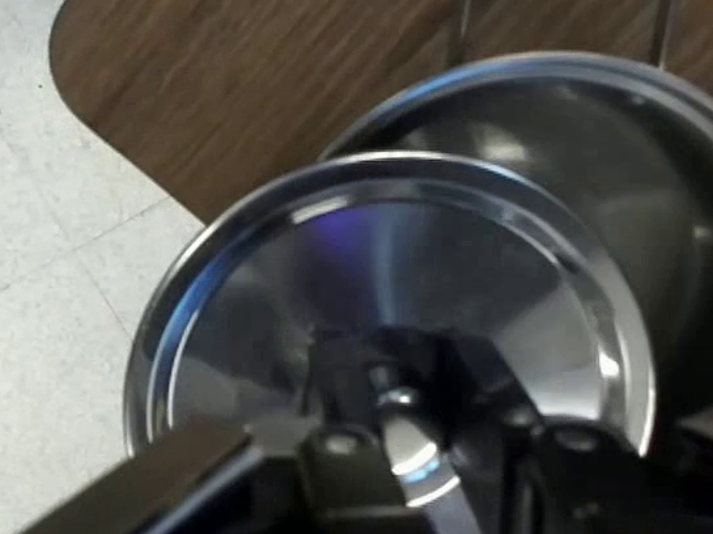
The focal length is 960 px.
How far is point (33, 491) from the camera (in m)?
1.00
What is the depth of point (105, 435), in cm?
97.1
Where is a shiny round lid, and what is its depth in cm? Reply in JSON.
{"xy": [394, 237], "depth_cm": 17.4}
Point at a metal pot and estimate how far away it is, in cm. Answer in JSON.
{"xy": [593, 123], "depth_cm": 18.4}
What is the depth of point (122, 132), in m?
0.20
